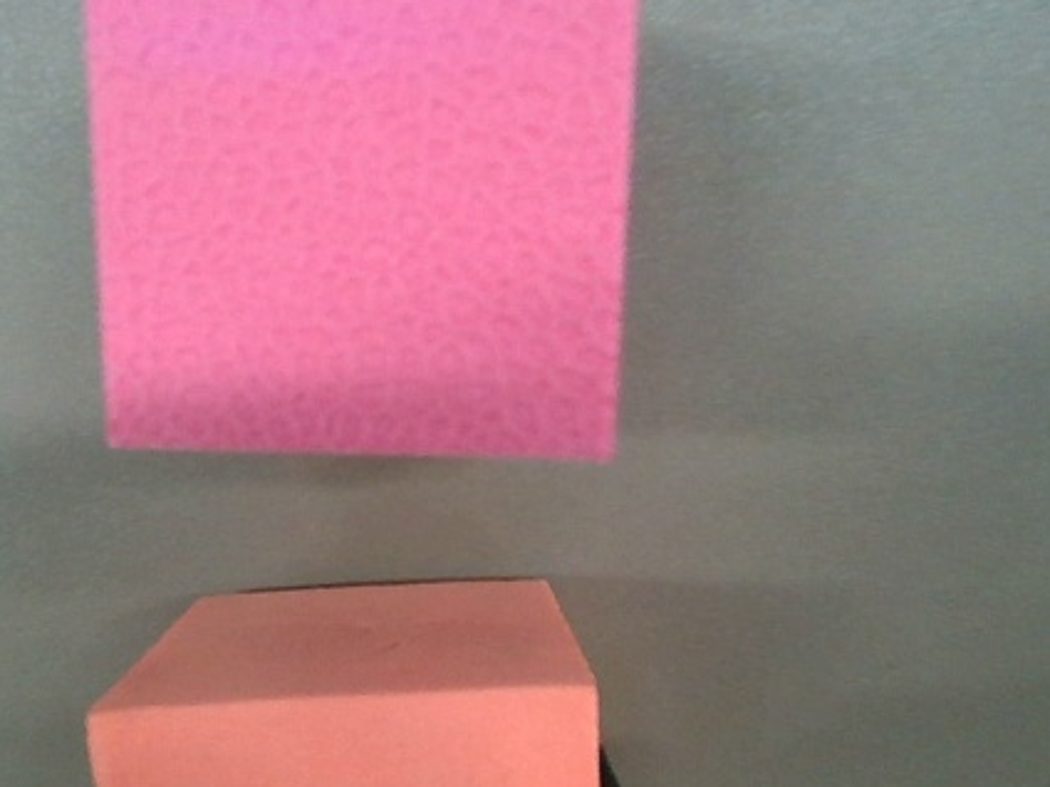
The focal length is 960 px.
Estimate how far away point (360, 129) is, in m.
0.102
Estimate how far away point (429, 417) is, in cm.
10.8
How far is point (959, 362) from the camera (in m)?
0.159
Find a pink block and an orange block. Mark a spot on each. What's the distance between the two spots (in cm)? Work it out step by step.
Pink block: pixel (365, 105), depth ~ 10.1 cm
Orange block: pixel (347, 773), depth ~ 11.7 cm
Gap in the image plane ~ 7.6 cm
Depth gap = 11.7 - 10.1 = 1.6 cm
Straight-line distance = sqrt(gap in the image plane**2 + depth gap**2) = sqrt(7.6**2 + 1.6**2) = 7.8 cm
